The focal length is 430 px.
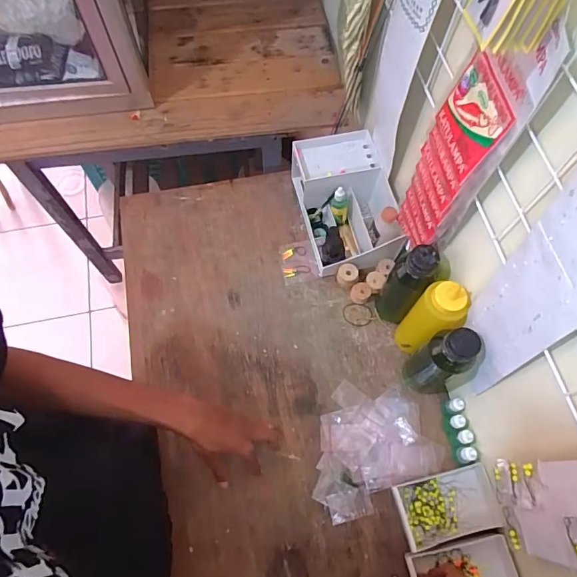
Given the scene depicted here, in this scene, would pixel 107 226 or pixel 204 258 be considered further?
pixel 107 226

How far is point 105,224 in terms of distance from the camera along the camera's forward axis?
1613 mm

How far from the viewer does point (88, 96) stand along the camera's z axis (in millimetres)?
771

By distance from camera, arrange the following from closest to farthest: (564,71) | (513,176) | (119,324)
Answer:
(564,71) → (513,176) → (119,324)

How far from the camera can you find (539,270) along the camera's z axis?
41.5 cm

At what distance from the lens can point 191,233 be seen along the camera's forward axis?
31.87 inches

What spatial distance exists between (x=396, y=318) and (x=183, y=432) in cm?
39.0

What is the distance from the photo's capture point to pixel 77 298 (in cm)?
171.7

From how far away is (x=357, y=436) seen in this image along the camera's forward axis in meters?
0.664

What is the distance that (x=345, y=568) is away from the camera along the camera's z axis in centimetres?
60.2

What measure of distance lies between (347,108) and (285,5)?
33.1 centimetres

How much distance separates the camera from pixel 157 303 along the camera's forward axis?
755mm

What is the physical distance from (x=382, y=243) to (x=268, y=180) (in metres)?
0.278

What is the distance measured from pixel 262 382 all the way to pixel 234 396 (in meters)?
0.050

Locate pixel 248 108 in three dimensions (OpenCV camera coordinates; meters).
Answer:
(-0.076, -0.344, 0.829)

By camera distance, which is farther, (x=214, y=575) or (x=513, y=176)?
(x=214, y=575)

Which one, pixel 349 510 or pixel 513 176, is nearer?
pixel 513 176

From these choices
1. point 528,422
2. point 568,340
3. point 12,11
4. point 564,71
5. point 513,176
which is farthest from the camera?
point 12,11

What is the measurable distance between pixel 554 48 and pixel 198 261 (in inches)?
23.51

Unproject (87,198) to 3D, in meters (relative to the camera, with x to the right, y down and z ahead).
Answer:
(-0.715, -0.319, 1.547)

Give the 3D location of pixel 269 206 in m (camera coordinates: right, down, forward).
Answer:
(-0.036, -0.157, 0.835)

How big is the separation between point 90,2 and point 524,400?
2.764 feet

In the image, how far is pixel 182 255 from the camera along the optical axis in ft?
2.595
